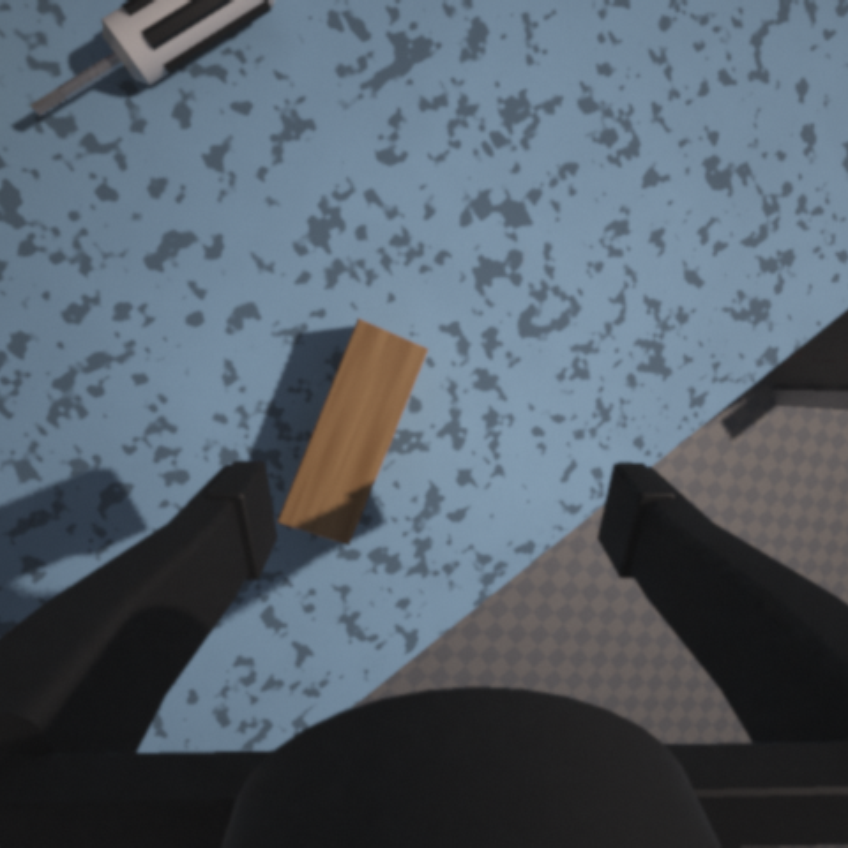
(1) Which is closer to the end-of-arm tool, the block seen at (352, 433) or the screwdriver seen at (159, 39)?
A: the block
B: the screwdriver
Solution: A
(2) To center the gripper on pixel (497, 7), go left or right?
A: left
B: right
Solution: B
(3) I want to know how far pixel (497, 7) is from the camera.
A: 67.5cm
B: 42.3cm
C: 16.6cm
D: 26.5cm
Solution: C
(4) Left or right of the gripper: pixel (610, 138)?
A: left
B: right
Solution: B
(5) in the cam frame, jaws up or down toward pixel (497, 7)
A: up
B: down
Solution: A
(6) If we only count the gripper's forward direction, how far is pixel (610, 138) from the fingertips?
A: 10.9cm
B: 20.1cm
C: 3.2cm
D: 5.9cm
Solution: A
